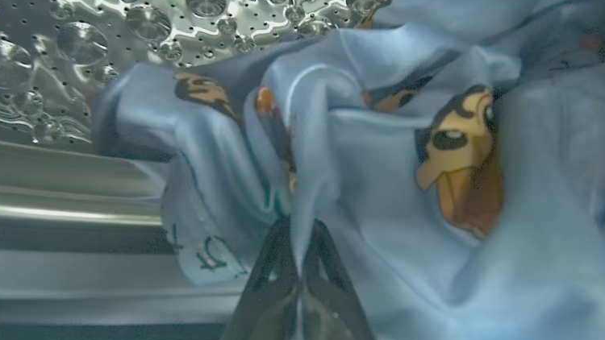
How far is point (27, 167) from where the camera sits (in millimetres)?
139

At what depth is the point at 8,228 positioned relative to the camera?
0.129m

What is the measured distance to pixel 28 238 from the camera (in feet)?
0.431

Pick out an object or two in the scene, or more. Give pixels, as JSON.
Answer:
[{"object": "light blue bear-print clothes", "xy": [444, 227]}]

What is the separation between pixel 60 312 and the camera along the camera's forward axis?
13.0cm
